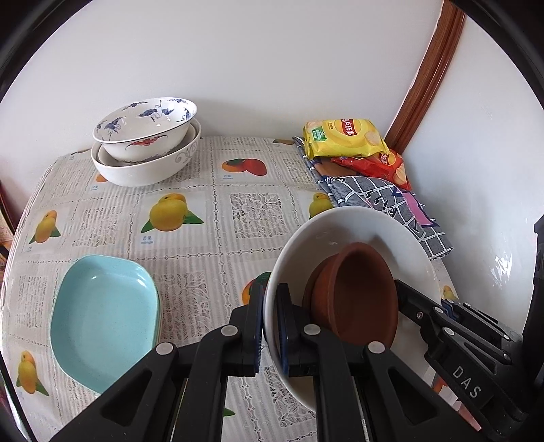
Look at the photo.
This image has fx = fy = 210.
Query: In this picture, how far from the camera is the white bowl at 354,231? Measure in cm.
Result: approx. 12.8 cm
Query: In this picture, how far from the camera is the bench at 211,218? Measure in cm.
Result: approx. 28.6 cm
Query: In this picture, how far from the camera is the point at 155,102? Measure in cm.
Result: approx. 29.7 cm
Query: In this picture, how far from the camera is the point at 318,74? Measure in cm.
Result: approx. 36.4 cm
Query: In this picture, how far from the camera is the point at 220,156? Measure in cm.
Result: approx. 37.6 cm
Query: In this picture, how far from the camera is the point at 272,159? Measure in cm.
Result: approx. 40.8 cm
